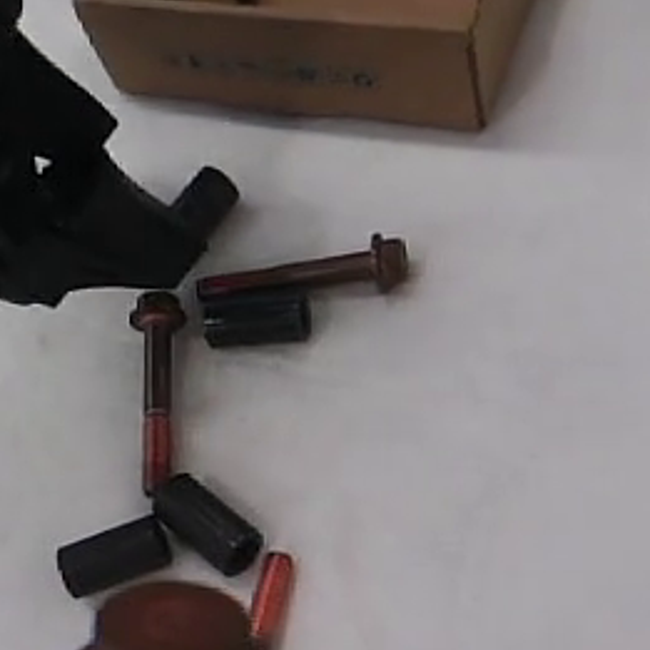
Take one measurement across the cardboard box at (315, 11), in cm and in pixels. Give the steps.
Actual size ≈ 16.1 cm
Opposite edges: (78, 11), (526, 11)
Size in the image = 526 - 78 = 448 px
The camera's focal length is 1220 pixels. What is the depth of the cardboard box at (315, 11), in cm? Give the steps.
Depth = focal length × actual size / size in the image = 1220 × 16.1 / 448 = 43.8 cm
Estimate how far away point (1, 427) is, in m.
0.447
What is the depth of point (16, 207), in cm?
35.5
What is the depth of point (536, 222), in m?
0.413
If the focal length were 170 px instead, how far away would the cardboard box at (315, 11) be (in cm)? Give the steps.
Depth = focal length × actual size / size in the image = 170 × 16.1 / 448 = 6.1 cm
